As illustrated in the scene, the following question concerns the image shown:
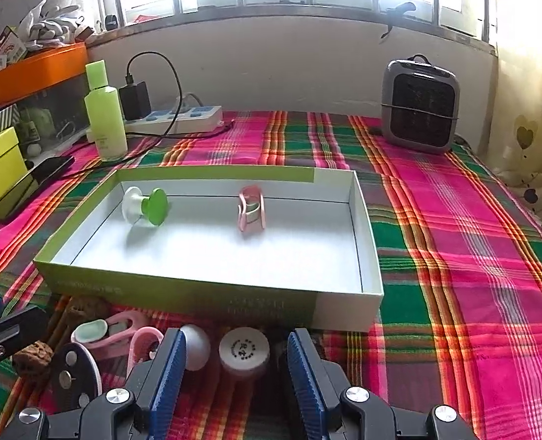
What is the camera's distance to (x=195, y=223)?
0.878 ft

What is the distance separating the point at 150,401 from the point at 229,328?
114mm

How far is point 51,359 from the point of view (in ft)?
0.44

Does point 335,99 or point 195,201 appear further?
point 335,99

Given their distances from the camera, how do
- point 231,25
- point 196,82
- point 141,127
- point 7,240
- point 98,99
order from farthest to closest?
point 196,82
point 231,25
point 141,127
point 98,99
point 7,240

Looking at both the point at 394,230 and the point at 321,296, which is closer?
the point at 321,296

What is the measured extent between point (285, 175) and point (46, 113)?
550 millimetres

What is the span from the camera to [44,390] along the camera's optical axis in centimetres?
13.0

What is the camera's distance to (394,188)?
1.054 ft

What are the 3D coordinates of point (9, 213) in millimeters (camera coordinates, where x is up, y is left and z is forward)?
(23, 340, 293)

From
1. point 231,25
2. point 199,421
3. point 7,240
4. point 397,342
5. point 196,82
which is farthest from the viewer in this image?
point 196,82

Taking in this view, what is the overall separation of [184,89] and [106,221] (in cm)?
46.4

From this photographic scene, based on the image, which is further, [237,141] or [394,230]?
[237,141]

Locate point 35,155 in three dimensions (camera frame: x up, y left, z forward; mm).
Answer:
(158, 491, 500)

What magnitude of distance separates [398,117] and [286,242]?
29.2 centimetres

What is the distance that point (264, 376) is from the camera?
15.4cm

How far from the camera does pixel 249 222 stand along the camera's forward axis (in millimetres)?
259

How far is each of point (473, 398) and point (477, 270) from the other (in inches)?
4.56

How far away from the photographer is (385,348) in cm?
16.5

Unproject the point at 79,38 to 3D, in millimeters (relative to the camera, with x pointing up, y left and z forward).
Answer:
(431, 403, 498)

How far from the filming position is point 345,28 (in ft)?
1.74

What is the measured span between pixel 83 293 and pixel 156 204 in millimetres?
104

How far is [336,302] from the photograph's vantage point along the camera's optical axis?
16.0 cm
